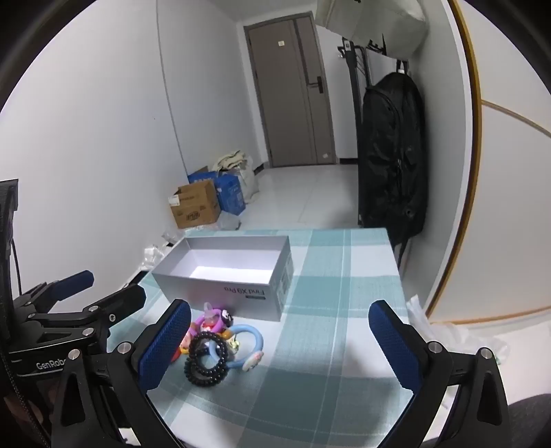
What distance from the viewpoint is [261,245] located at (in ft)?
0.998

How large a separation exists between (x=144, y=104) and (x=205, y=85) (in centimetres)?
71.8

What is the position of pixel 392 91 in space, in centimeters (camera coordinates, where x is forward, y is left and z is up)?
(33.4, -24.3, 32.3)

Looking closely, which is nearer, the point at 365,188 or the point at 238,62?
the point at 365,188

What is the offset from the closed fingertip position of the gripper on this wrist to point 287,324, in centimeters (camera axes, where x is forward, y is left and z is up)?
(10.5, -0.7, -6.2)

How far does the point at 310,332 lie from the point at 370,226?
39.8 centimetres

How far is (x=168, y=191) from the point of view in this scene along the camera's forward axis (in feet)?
3.869

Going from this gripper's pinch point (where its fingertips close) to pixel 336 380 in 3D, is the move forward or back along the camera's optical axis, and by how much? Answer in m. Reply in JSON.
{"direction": "forward", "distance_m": 0.035}

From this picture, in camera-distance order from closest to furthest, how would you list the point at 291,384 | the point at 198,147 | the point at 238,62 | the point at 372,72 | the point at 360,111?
1. the point at 291,384
2. the point at 360,111
3. the point at 372,72
4. the point at 198,147
5. the point at 238,62

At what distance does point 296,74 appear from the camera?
184.4 centimetres

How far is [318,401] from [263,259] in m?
0.211

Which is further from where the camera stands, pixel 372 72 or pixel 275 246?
pixel 372 72

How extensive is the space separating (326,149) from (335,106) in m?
0.535

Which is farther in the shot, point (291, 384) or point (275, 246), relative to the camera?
point (275, 246)

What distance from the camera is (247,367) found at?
0.183m

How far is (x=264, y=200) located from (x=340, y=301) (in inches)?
59.69

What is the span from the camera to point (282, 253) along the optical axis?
0.840ft

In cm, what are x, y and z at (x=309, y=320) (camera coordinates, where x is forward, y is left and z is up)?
(23.4, -3.3, -9.4)

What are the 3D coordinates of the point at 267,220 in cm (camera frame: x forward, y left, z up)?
(138.9, 8.8, 12.3)

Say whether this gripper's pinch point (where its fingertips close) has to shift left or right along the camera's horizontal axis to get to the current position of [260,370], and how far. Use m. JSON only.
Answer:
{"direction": "left", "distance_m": 0.022}

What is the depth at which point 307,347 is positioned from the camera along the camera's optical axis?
8.01 inches

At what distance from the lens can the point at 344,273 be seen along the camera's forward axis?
0.291 m

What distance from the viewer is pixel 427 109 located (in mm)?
318

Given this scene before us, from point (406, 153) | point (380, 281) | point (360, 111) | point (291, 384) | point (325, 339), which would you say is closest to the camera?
point (291, 384)

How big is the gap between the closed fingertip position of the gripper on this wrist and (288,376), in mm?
109

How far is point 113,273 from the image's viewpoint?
825 millimetres

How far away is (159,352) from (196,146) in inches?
64.02
